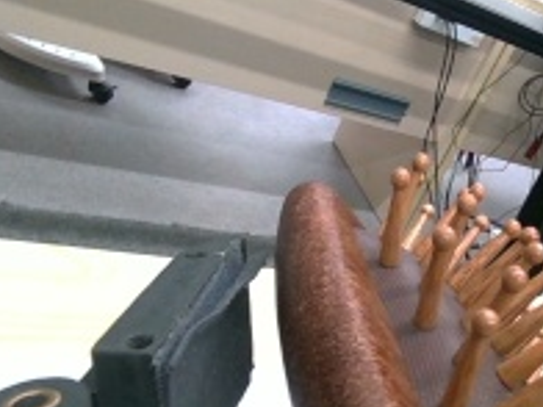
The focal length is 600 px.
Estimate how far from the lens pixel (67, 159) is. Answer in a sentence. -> The camera's distance to pixel (67, 159) comes out to 1.50 metres.
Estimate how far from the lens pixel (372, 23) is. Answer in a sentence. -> The camera's distance to pixel (372, 23) comes out to 1.30 metres.
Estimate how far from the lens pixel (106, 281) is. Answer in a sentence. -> The camera's distance to pixel (106, 281) comes out to 0.32 metres.
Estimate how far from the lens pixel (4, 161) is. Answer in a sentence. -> The camera's distance to pixel (4, 161) comes out to 1.41 metres.
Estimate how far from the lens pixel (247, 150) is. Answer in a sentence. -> The camera's distance to pixel (247, 150) comes out to 1.83 metres.
